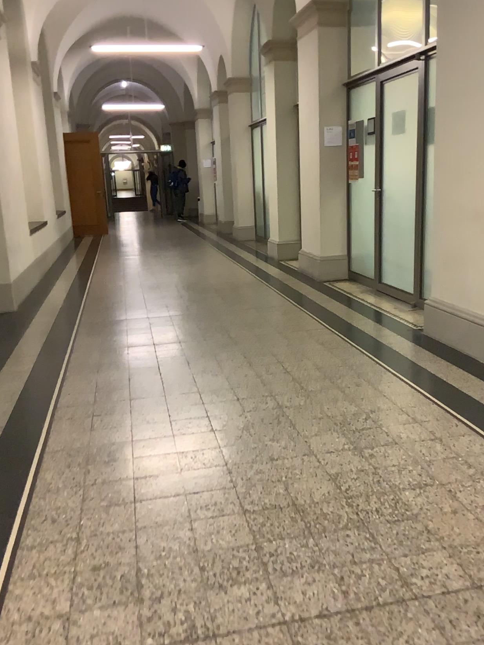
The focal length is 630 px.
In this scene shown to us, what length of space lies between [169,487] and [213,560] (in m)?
0.55

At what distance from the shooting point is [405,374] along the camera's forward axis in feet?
12.6

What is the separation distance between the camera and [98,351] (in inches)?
181

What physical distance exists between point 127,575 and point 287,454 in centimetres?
102

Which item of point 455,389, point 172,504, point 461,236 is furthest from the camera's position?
point 461,236

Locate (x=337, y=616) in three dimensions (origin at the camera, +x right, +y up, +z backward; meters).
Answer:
(0.27, -0.83, -1.78)

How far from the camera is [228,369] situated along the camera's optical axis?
412 cm

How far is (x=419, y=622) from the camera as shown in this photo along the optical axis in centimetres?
174

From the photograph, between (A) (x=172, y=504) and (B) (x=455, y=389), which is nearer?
(A) (x=172, y=504)

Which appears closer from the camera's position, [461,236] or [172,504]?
[172,504]

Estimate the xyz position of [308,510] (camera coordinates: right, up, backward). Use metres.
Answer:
(0.25, -0.71, -2.35)

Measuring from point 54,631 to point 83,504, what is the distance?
70cm

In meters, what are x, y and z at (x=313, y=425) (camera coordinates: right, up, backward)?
(0.36, -0.52, -3.15)

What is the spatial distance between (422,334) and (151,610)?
3.36m

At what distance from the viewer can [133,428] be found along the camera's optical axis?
126 inches

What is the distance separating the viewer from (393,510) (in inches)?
90.9

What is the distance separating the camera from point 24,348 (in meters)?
4.83

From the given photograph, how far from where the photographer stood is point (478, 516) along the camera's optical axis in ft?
7.35

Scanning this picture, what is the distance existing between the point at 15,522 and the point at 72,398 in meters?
1.36

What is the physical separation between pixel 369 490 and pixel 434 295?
2.59 meters

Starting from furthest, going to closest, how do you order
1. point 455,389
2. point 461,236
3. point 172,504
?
point 461,236 → point 455,389 → point 172,504

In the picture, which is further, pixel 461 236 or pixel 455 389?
pixel 461 236

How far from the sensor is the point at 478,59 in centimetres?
377
